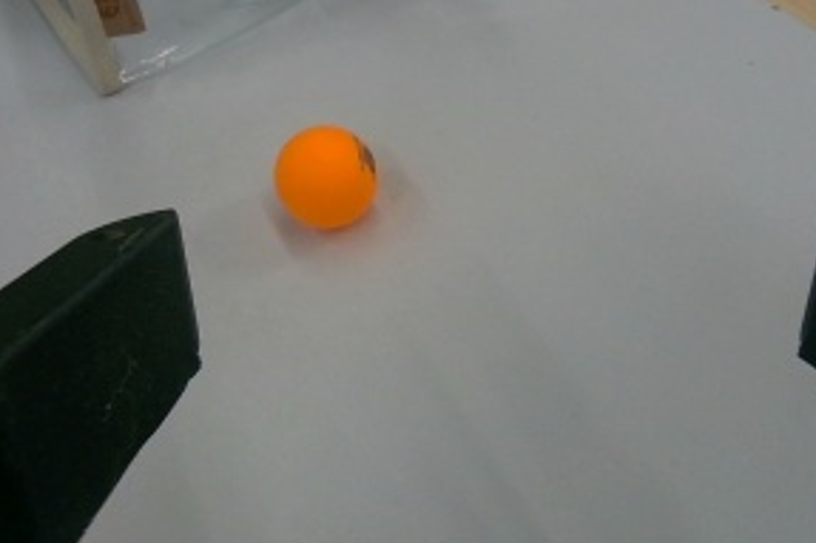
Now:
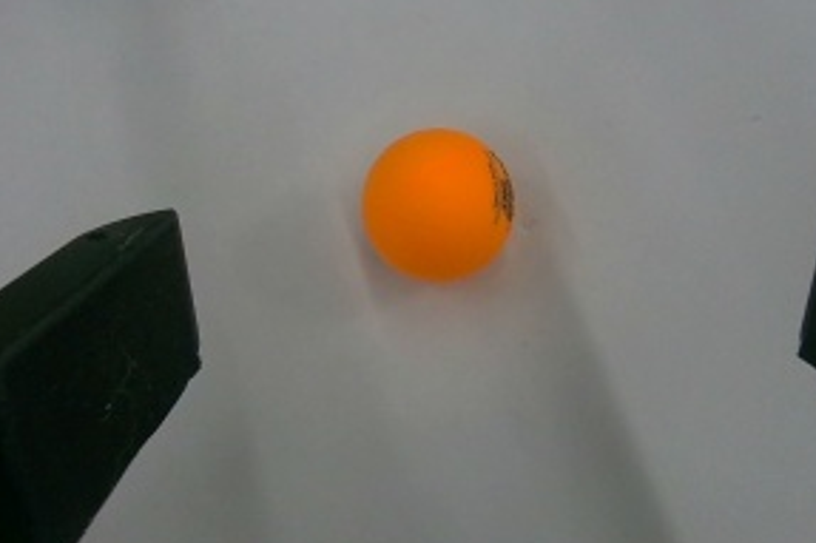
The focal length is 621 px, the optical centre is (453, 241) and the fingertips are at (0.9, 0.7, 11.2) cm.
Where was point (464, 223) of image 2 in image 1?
[343, 177]
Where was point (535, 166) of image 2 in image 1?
[393, 163]
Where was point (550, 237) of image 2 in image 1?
[411, 203]
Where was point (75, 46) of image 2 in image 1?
[53, 139]
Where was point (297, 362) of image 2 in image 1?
[239, 303]
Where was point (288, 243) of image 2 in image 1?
[225, 232]
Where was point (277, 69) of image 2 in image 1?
[207, 133]
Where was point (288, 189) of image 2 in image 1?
[221, 201]
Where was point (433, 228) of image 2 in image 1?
[322, 179]
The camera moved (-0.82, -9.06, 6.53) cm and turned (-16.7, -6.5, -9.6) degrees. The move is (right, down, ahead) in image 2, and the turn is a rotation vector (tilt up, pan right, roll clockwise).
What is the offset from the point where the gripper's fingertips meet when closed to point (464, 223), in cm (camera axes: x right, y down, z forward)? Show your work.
In image 1: (343, 177)
Lens distortion: small
Corrected for the turn = (343, 177) rotated by (16.7, 6.5, 9.6) degrees = (438, -28)
Parallax in y = -28 - 223 = -251 px
Pixels from centre = -28 - 241 = -269 px
Depth = (focal length * move down - pixels from centre * move ahead) / parallax = (621 * (-9.06) - (-269) * 6.53) / (-251) = (-5626.26 - (-1756.57)) / (-251) = -3869.69 / (-251) = 15.4 cm
Right of the camera = (x - centre x) * depth / focal length = (464 - 453) * 15.4 / 621 = 0.3 cm
Down from the camera = (y - centre y) * depth / focal length = (223 - 241) * 15.4 / 621 = -0.4 cm
Offset = (right, down, depth) - fingertips = (0.3, -0.4, 15.4) - (0.9, 0.7, 11.2) = (-0.6, -1.1, 4.2) cm
Between the fingers? no
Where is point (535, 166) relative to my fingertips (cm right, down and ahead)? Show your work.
In image 1: (393, 163)
Lens distortion: small
Corrected for the turn = (393, 163) rotated by (16.7, 6.5, 9.6) degrees = (493, -36)
Parallax in y = -36 - 166 = -202 px
Pixels from centre = -36 - 241 = -277 px
Depth = (focal length * move down - pixels from centre * move ahead) / parallax = (621 * (-9.06) - (-277) * 6.53) / (-202) = (-5626.26 - (-1808.81)) / (-202) = -3817.45 / (-202) = 18.9 cm
Right of the camera = (x - centre x) * depth / focal length = (535 - 453) * 18.9 / 621 = 2.5 cm
Down from the camera = (y - centre y) * depth / focal length = (166 - 241) * 18.9 / 621 = -2.3 cm
Offset = (right, down, depth) - fingertips = (2.5, -2.3, 18.9) - (0.9, 0.7, 11.2) = (1.6, -3.0, 7.7) cm
Between the fingers? no
